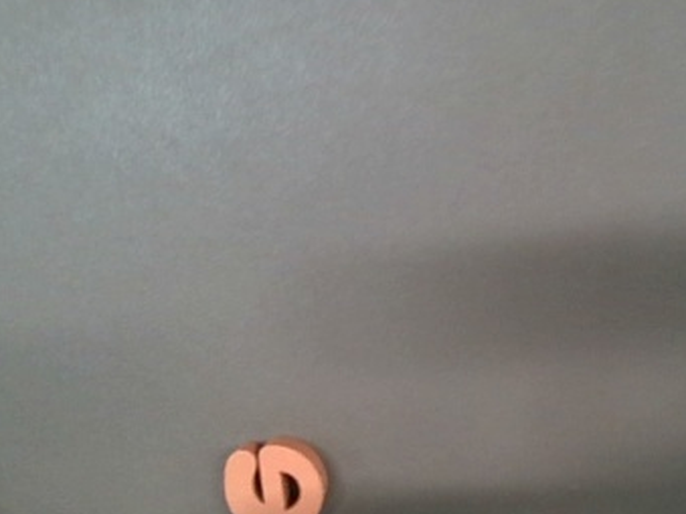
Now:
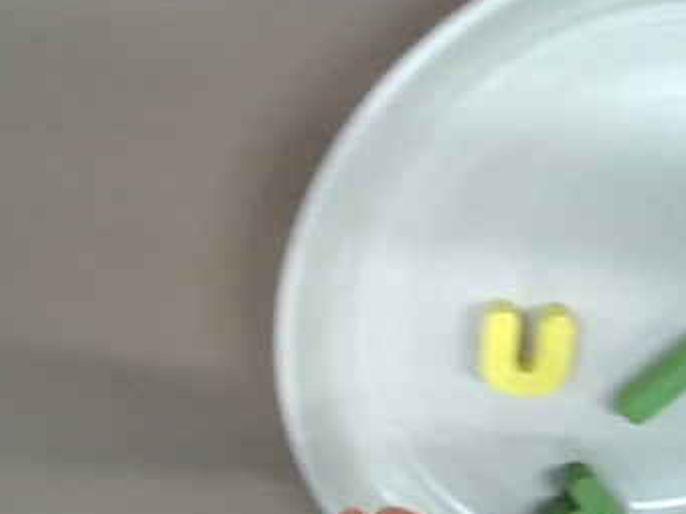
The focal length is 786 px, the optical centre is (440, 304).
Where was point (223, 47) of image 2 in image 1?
out of view
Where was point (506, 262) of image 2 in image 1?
out of view
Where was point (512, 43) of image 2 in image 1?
out of view
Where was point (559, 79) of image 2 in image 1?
out of view
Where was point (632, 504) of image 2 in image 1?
out of view
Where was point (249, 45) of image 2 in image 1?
out of view
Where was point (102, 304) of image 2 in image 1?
out of view
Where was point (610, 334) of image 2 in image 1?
out of view
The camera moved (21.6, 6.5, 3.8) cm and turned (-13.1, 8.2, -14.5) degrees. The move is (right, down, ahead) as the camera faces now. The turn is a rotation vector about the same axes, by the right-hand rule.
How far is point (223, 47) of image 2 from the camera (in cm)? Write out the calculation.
In image 1: out of view, so can't triangulate
Depth by eye ≈ 18.3 cm
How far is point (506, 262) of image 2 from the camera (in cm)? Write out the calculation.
In image 1: out of view, so can't triangulate
Depth by eye ≈ 20.0 cm
